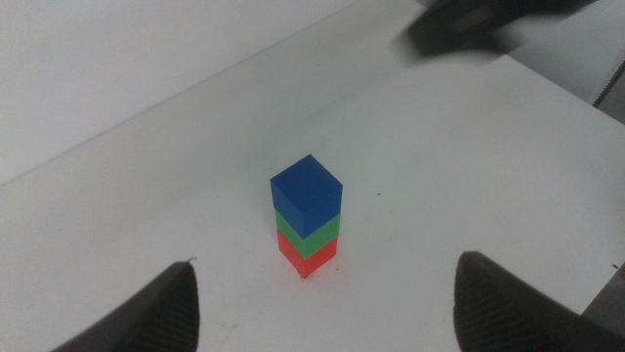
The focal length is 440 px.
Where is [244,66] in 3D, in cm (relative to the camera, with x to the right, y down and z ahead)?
(-11.7, -19.2, 77.1)

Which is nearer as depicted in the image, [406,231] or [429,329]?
[429,329]

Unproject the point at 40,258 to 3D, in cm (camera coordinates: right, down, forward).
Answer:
(-33.3, 10.1, 54.6)

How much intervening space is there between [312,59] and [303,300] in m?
0.441

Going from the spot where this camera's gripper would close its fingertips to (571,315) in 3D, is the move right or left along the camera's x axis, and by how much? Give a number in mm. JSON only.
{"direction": "right", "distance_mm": 45}

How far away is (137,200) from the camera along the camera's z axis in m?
0.597

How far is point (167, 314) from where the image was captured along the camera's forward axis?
0.097m

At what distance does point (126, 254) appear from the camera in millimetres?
548

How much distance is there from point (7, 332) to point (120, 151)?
0.891ft

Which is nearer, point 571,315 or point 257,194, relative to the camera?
point 571,315

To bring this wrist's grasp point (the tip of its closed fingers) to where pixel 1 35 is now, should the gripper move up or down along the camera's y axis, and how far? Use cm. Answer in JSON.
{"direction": "up", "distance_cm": 18.9}

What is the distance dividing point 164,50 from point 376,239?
415 mm

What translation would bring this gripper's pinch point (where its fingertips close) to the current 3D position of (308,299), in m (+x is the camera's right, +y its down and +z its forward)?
(-0.009, 0.111, 0.391)

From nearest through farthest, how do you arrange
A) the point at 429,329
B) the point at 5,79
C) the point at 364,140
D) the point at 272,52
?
the point at 429,329 → the point at 5,79 → the point at 364,140 → the point at 272,52

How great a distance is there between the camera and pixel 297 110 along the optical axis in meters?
0.704

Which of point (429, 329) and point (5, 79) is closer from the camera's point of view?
point (429, 329)

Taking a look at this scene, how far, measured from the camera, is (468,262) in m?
0.109

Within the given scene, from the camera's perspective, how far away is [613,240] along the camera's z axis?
0.552 meters

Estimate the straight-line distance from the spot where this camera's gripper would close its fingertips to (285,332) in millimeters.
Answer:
395

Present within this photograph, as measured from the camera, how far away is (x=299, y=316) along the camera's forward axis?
19.63 inches

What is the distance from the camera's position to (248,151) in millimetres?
653

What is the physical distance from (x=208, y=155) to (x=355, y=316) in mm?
312

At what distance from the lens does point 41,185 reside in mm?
613

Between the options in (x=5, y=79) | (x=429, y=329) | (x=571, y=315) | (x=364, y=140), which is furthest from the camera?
(x=364, y=140)

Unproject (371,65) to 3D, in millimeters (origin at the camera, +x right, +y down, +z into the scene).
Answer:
(102, -191, 761)

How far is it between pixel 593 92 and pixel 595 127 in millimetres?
142

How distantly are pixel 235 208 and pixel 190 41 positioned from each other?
0.920 ft
